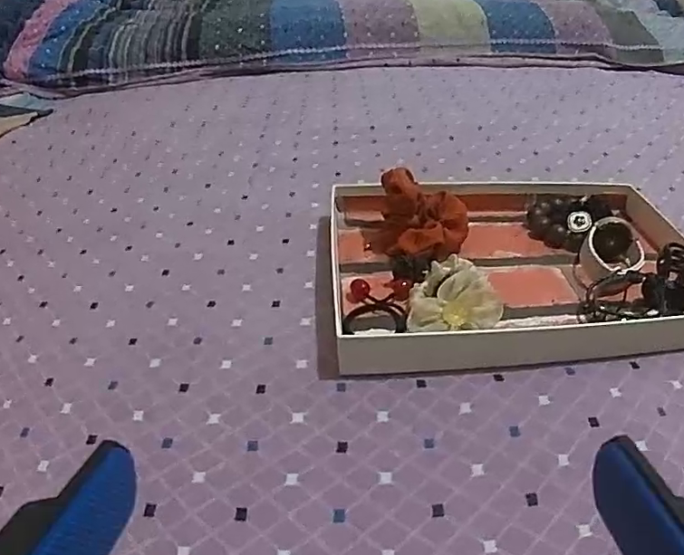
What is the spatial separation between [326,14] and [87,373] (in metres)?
1.029

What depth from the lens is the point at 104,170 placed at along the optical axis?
0.727 m

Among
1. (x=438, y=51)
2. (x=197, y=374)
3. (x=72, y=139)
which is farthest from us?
(x=438, y=51)

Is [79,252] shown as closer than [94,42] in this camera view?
Yes

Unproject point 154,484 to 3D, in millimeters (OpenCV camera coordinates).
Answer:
(-110, 120, 296)

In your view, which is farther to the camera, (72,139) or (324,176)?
(72,139)

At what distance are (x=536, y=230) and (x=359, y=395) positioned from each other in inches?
10.66

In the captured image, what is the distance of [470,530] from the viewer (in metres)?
0.268

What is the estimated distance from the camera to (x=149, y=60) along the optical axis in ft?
3.742

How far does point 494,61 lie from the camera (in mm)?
1151

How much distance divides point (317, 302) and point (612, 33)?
1.180 metres

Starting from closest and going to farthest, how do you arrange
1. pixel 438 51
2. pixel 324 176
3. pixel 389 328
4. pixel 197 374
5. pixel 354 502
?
pixel 354 502 < pixel 197 374 < pixel 389 328 < pixel 324 176 < pixel 438 51

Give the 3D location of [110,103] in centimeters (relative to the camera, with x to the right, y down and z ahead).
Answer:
(-47.9, -35.6, 104.2)

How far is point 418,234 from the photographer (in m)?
0.480

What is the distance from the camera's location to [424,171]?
66.2 cm

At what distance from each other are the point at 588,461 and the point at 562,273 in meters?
0.212

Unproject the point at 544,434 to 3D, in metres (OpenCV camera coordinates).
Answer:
(0.124, 0.097, 0.318)

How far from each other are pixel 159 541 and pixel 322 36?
1104mm

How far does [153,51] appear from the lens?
1.145 metres

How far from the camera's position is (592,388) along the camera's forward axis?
1.138 feet

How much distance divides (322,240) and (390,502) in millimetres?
297

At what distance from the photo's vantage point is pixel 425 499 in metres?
0.288

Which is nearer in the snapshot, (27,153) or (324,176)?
(324,176)
